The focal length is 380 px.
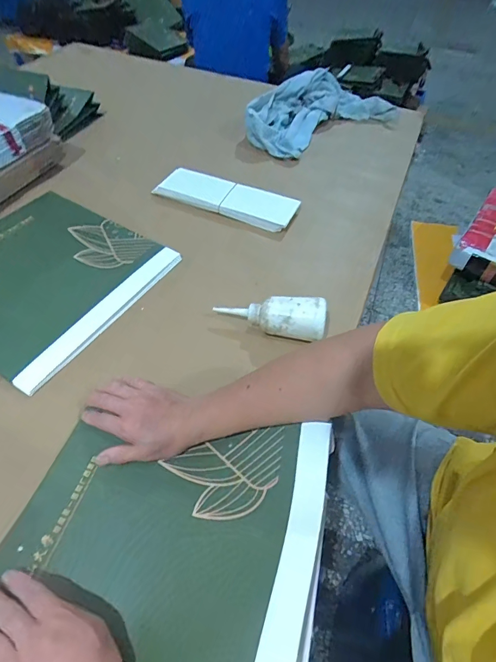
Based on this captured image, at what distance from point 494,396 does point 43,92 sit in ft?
3.379

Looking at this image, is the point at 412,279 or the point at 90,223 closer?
the point at 90,223

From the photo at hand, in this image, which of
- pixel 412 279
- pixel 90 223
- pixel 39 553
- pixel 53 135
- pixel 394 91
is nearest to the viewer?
pixel 39 553

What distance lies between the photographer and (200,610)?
35.1 cm

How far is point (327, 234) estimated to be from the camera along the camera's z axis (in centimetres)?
75.7

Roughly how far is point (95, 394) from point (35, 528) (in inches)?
6.08

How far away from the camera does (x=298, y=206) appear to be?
30.06 inches

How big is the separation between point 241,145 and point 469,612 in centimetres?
88.4

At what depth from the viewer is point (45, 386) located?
1.666ft

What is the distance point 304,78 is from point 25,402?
0.972 meters

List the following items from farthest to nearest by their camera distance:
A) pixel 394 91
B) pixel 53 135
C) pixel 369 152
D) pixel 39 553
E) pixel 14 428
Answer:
1. pixel 394 91
2. pixel 369 152
3. pixel 53 135
4. pixel 14 428
5. pixel 39 553

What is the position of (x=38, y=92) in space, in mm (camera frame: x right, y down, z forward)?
(-463, -528, 845)

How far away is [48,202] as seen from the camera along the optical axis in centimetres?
70.8

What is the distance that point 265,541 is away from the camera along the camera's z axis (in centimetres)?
37.5

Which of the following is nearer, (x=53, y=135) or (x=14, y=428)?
(x=14, y=428)

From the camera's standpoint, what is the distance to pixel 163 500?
0.433m

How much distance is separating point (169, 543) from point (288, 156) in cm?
78.4

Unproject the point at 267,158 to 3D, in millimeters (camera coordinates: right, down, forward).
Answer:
(45, -392, 869)

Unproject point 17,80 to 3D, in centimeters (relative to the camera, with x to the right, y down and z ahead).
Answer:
(-49.8, -54.1, 82.6)

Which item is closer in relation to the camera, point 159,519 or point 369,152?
point 159,519

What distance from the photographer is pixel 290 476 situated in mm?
401

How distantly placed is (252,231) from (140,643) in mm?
611

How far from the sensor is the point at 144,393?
1.536 ft
